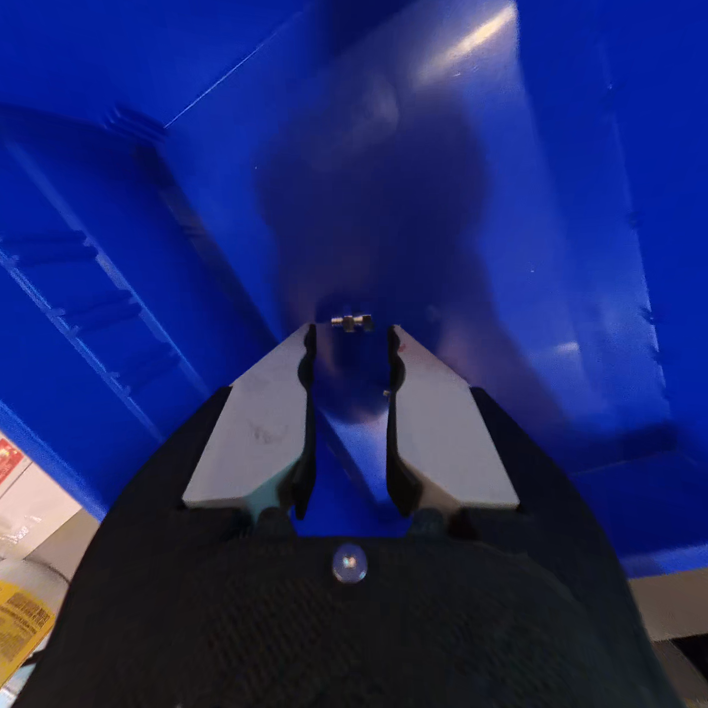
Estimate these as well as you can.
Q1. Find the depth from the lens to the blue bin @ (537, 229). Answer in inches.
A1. It's about 5.3 inches away.

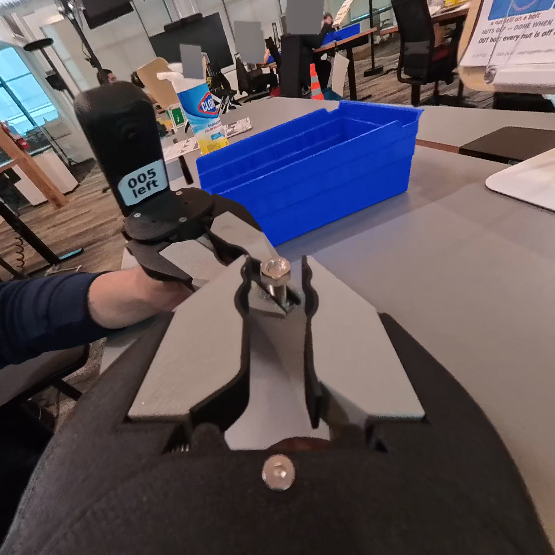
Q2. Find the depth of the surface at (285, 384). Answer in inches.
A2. It's about 8.9 inches away.

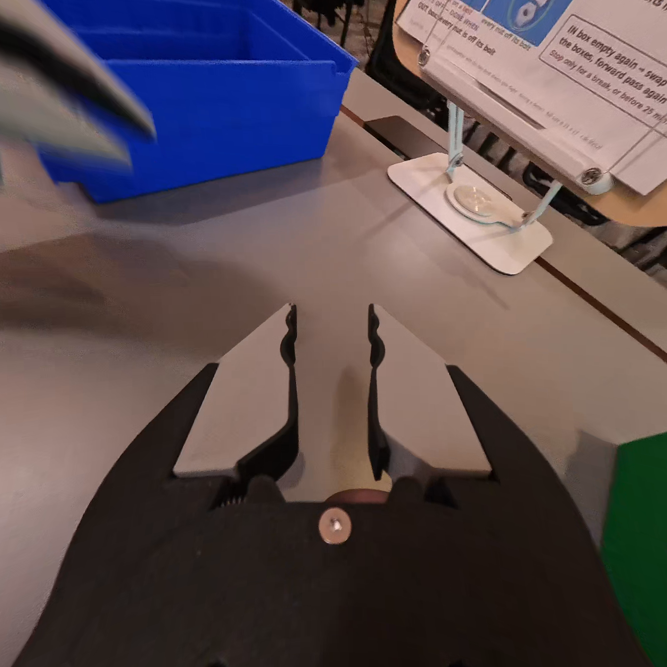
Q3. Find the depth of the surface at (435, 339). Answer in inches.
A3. It's about 10.4 inches away.

